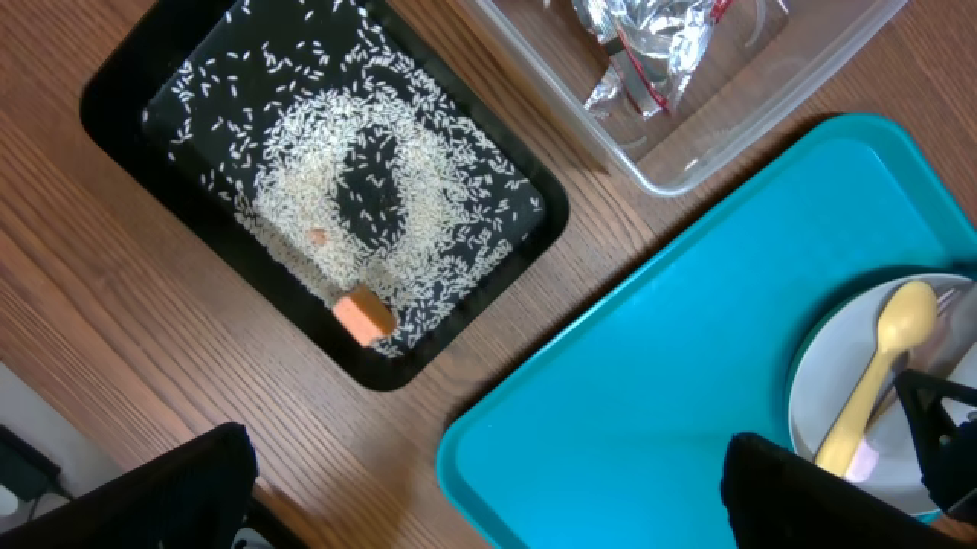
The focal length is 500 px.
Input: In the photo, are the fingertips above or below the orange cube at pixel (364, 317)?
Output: below
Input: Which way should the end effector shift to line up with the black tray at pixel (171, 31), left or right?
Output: left
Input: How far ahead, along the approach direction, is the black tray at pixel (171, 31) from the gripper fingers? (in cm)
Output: 27.2 centimeters
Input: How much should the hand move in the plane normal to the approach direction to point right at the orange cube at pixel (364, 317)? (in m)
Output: left: 0.082 meters, down: 0.094 meters
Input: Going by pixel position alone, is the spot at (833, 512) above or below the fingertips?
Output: below
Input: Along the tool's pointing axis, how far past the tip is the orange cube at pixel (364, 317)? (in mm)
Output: 206 millimeters
